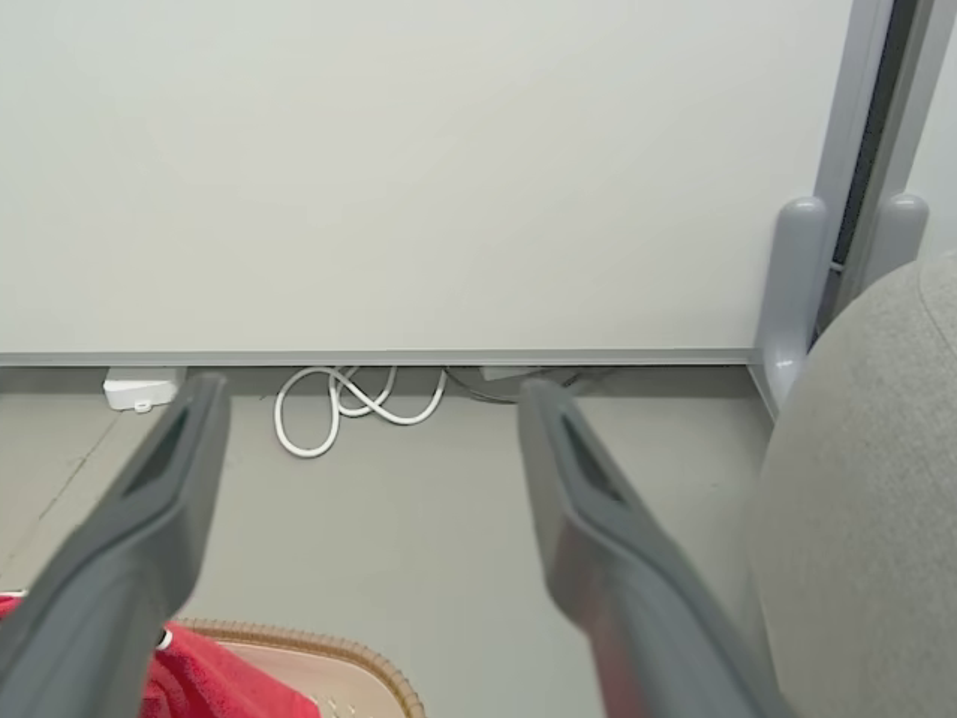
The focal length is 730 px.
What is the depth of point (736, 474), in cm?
71.2
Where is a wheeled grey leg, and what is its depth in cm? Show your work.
Position in the image: (796, 273)
Opposite edges: (771, 414), (811, 197)
Size in pixels = sqrt((811 - 771)^2 + (414 - 197)^2) = 221 px
Real size ≈ 20.6 cm
Distance = focal length * real size / size in pixels = 730 * 20.6 / 221 = 68.0 cm
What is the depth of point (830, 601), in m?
0.34
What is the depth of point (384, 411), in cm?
85.0
